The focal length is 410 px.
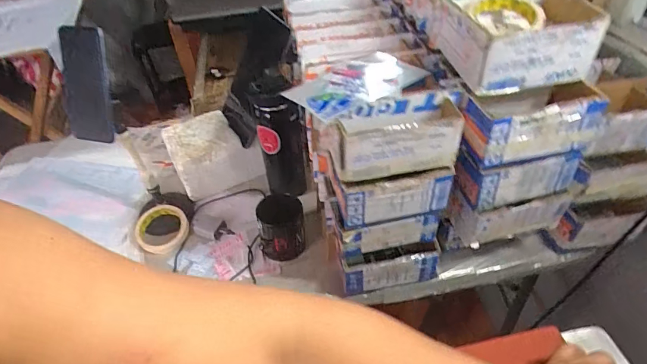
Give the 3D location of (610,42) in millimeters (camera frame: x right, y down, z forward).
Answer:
(524, -255, 746)

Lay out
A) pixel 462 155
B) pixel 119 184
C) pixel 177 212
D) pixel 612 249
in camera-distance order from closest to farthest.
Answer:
pixel 462 155 → pixel 612 249 → pixel 177 212 → pixel 119 184

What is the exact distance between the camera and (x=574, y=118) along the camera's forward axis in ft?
1.647

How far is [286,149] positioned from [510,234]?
434 mm

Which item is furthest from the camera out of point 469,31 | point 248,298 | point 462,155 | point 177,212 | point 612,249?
point 177,212

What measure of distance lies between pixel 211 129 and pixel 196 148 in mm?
69

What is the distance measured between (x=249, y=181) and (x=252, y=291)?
63.0 cm

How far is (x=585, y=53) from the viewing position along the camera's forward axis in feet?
1.635

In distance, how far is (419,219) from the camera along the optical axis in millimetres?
603

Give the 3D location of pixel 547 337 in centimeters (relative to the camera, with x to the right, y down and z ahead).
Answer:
(26.1, 18.2, 47.4)

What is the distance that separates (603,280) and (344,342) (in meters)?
0.614

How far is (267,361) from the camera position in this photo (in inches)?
10.57

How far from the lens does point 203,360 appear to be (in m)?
0.238

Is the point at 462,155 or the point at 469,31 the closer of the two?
the point at 469,31

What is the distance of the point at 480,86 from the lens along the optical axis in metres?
0.512

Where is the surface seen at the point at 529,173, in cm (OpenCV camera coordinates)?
(28.1, -1.2, 55.7)

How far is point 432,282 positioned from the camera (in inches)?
27.45

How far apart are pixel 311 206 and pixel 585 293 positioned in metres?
0.526

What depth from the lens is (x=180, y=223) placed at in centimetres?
81.5

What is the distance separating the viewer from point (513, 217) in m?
0.607

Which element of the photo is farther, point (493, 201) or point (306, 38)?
point (306, 38)

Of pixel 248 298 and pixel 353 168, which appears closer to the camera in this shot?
pixel 248 298

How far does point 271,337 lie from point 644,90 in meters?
0.720
